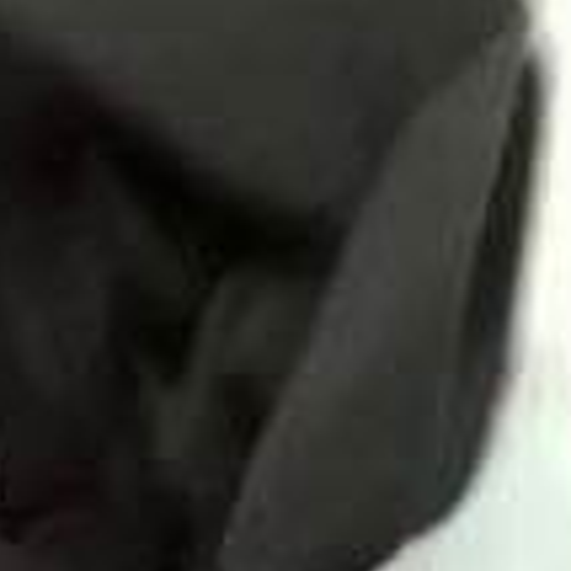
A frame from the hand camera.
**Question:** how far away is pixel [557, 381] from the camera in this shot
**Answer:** It's about 29.4 cm away.

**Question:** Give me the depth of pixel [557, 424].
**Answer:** Roughly 29.6 cm.

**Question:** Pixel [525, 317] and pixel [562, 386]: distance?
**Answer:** approx 1.9 cm

